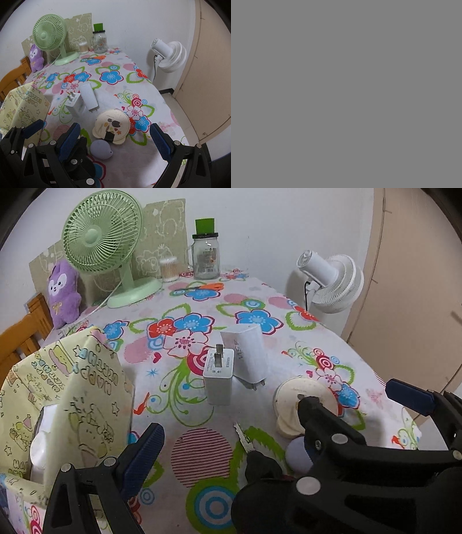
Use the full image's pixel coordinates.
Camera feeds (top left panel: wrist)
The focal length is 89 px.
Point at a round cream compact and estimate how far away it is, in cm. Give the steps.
Pixel: (112, 126)
Endpoints: (96, 120), (129, 131)
Span in the image = sqrt((129 - 96)**2 + (131 - 120)**2) = 35 px
Actual span ~ 7.3 cm
Depth = focal length * actual span / span in the image = 89 * 7.3 / 35 = 18.6 cm
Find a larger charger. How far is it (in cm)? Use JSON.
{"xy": [89, 98], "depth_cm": 18.8}
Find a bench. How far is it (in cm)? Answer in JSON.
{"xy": [144, 100], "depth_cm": 22.9}
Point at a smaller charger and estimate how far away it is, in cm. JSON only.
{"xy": [75, 106], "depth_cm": 17.6}
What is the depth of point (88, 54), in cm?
48.4
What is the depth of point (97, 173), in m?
0.12
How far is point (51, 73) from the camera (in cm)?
36.5
